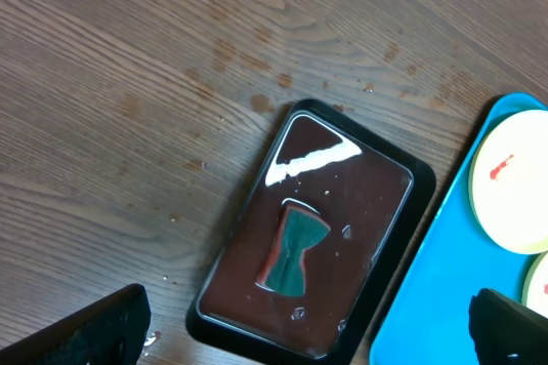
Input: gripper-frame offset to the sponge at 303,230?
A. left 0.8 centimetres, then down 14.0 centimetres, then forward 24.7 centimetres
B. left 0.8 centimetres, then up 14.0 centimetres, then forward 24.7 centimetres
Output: A
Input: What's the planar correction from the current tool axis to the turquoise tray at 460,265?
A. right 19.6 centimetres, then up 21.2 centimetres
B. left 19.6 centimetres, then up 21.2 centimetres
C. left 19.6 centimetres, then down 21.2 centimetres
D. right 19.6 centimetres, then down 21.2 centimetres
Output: D
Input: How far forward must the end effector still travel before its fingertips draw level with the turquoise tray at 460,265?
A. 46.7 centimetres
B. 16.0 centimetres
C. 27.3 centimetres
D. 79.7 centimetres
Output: C
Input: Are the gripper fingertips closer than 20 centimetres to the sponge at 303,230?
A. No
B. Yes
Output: A
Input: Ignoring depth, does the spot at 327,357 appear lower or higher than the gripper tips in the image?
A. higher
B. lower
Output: B
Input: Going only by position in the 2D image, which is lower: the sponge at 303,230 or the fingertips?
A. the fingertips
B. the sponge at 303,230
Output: A
